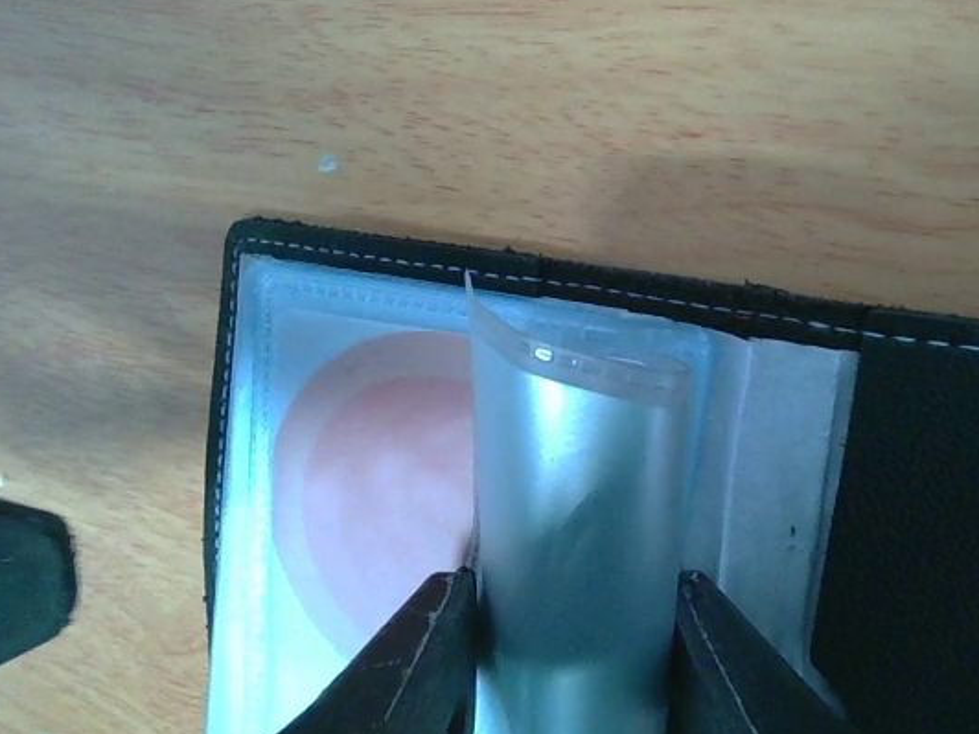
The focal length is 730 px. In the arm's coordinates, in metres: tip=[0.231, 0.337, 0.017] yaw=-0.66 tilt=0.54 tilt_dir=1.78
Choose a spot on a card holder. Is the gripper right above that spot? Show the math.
Card holder: at (906, 475)
Going straight down, the gripper lands at: (568, 611)
Offset right in the picture ≈ 0.039 m
Offset up in the picture ≈ 0.021 m
Picture right, in the arm's axes = (cos(yaw), sin(yaw)) = (cos(-0.66), sin(-0.66)) = (0.790, -0.613)
Picture up, in the arm's axes = (-sin(yaw), cos(yaw)) = (0.613, 0.790)
Move = offset right × picture right + offset up × picture up = 0.039 × (0.790, -0.613) + 0.021 × (0.613, 0.790) = (0.044, -0.007) m
Goal = tip + move = (0.231, 0.337) + (0.044, -0.007) = (0.275, 0.330) m
Length of the move = √(0.044² + (-0.007)²) = 0.045 m
Lined up (within 0.02 m)? 0.045 ≥ 0.02, so no
